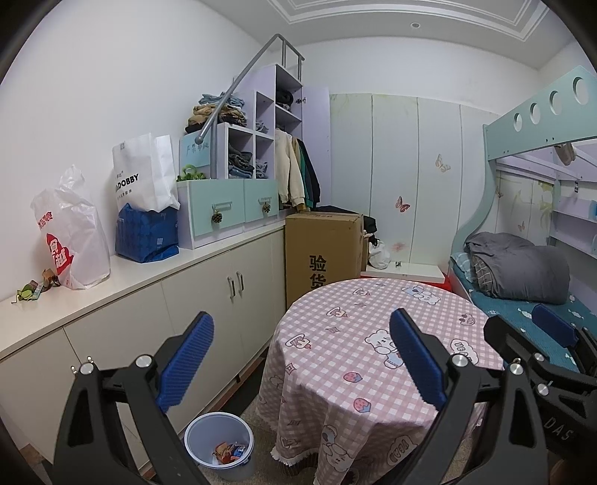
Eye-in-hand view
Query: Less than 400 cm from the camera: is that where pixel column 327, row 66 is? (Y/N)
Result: Y.
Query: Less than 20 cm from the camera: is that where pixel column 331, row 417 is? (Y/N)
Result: N.
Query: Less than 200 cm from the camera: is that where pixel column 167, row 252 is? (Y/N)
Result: Y.
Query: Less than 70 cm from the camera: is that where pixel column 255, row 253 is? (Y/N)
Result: N.
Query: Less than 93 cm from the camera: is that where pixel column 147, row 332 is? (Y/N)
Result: Y.
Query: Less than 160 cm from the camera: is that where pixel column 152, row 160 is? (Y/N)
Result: Y.
